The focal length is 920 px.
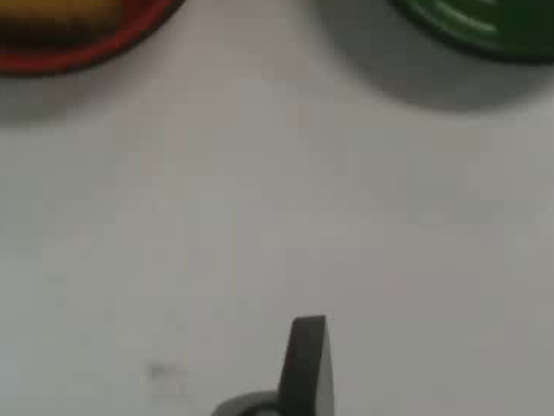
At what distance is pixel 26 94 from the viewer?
0.439 m

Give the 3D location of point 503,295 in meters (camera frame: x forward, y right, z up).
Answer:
(0.427, 0.106, -0.041)

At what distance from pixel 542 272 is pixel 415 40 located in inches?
4.92

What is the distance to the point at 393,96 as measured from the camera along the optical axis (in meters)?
0.427

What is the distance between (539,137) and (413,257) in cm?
8.2

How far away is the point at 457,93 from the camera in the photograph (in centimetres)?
42.5

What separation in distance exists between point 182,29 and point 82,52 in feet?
0.227

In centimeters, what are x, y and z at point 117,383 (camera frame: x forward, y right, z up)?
(44.2, -7.4, -8.2)

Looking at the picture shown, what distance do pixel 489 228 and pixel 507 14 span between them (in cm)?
10.0

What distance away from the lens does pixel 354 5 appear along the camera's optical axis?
1.399 ft

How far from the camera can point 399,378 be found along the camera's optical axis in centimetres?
43.2

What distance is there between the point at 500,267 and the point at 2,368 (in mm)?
236

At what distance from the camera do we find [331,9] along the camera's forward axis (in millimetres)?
427

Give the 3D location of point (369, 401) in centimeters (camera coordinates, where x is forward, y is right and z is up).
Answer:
(43.4, 4.4, -9.1)

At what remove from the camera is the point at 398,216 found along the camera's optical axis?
1.409 feet

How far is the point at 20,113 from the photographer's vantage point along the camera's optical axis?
0.439m

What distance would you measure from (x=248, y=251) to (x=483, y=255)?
111 mm

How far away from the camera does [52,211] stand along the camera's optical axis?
0.441 metres
